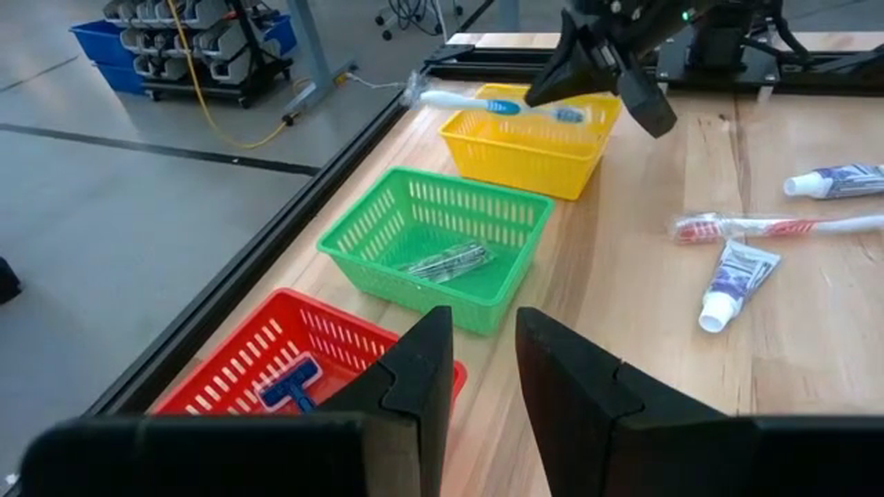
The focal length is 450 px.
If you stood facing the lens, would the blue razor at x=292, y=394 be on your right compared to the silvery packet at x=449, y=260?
yes
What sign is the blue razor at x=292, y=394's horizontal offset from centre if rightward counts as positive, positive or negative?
negative
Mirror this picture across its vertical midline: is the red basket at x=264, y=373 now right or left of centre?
right
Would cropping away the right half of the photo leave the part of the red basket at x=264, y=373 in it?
yes
